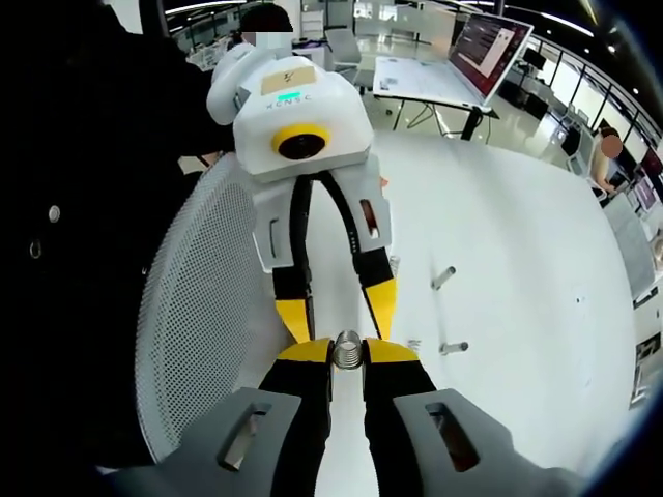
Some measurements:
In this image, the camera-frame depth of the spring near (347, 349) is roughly 11 centimetres.
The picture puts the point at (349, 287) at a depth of 30 centimetres.
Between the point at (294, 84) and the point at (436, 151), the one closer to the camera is the point at (294, 84).
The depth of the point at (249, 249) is 26 centimetres.
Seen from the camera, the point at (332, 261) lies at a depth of 32 centimetres.
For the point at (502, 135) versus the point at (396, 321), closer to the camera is the point at (396, 321).
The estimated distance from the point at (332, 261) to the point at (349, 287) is 5 centimetres.
